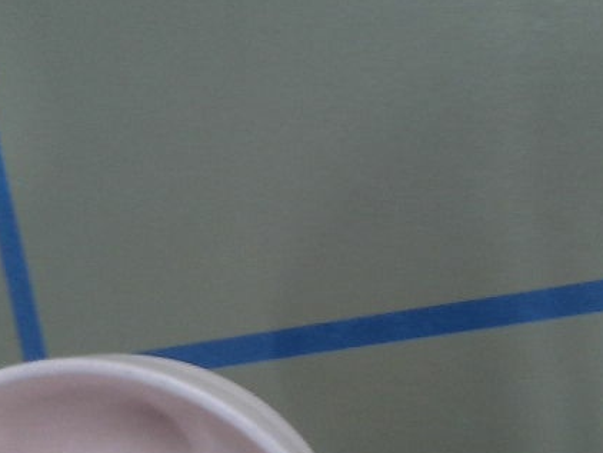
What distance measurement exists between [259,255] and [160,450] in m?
0.073

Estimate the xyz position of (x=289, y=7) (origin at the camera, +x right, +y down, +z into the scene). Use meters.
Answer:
(-0.004, -0.076, 0.231)

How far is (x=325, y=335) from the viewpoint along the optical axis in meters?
0.231

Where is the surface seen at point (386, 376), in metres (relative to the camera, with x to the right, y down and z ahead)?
(0.029, 0.052, 0.227)

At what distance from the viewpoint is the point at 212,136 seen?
237 mm

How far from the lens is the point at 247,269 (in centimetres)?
23.5

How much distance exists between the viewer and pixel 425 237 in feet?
0.734

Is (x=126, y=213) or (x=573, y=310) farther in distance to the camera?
(x=126, y=213)

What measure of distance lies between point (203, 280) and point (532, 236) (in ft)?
0.376

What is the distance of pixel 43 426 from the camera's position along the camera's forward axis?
0.630 feet

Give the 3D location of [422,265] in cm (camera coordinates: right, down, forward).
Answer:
(4.1, 1.3, 22.4)

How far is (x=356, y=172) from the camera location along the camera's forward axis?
0.228m

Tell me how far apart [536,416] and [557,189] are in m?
0.075

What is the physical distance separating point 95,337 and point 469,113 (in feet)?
0.519

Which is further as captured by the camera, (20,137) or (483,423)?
(20,137)

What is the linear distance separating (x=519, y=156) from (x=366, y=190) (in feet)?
0.169

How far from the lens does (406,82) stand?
22.4cm

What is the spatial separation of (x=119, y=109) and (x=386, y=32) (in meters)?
0.100

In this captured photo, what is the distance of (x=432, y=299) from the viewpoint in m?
0.224

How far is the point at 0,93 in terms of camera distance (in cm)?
25.1
